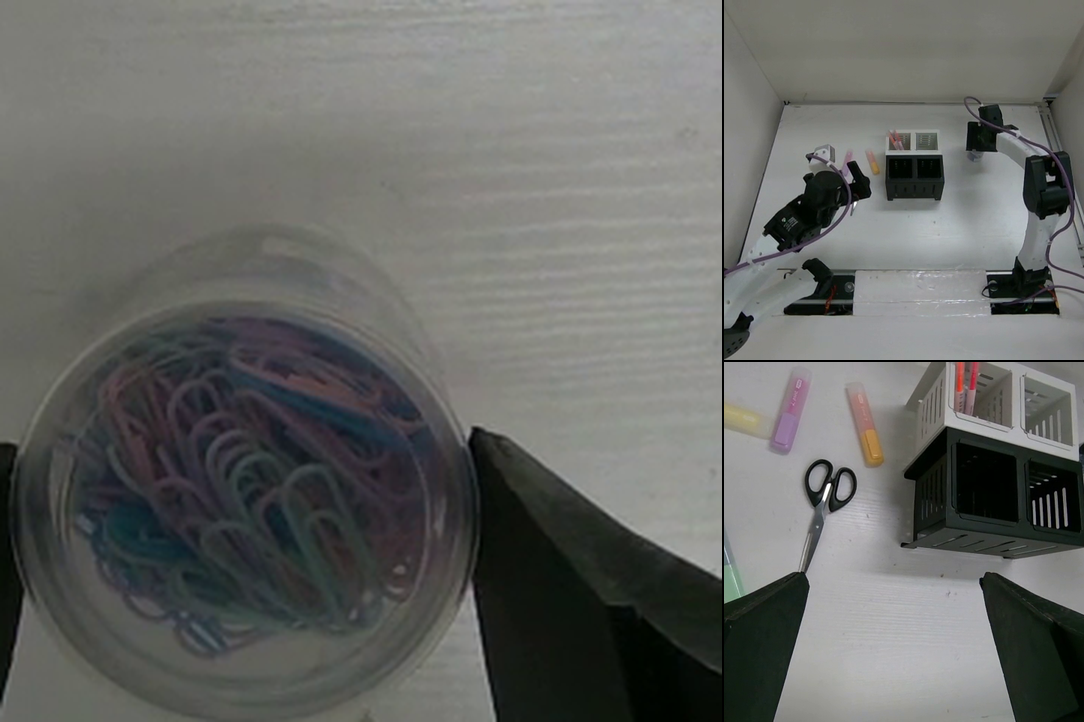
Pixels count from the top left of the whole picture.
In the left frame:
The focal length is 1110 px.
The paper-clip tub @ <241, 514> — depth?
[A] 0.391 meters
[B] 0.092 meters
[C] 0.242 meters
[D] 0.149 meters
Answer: D
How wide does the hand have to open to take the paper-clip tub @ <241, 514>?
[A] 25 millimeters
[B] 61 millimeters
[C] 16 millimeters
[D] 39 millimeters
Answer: B
